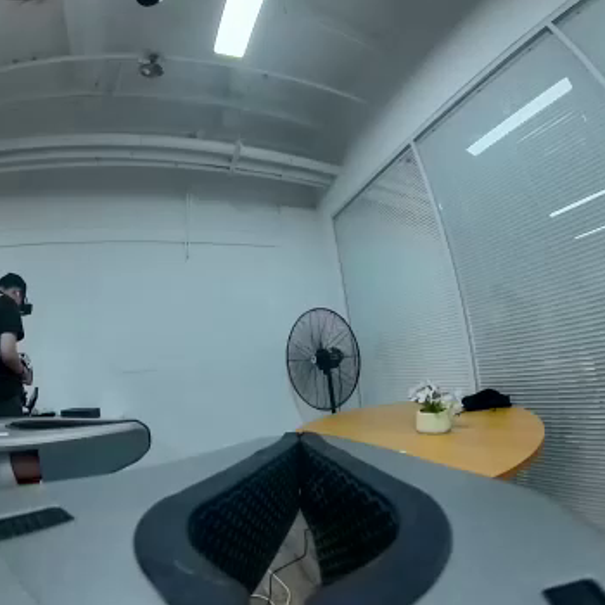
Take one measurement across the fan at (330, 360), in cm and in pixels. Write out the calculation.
Actual size ≈ 56.0 cm
Opposite edges: (287, 360), (360, 360)
Size in pixels = 360 - 287 = 73 px
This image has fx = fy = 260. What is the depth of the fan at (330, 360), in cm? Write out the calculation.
Depth = focal length × actual size / size in pixels = 260 × 56.0 / 73 = 199.5 cm
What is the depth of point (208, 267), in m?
2.214
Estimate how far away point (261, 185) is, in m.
2.687
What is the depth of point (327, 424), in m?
1.164
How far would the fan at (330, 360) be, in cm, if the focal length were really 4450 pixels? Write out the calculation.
Depth = focal length × actual size / size in pixels = 4450 × 56.0 / 73 = 3413.7 cm
